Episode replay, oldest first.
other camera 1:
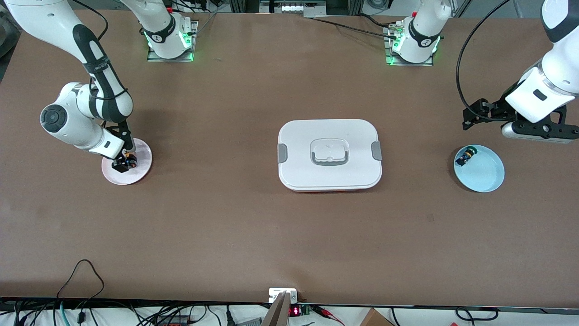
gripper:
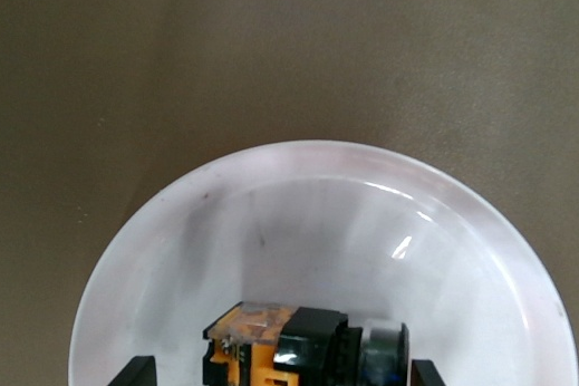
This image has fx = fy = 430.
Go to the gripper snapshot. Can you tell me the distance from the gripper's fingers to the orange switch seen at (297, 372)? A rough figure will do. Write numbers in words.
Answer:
three centimetres
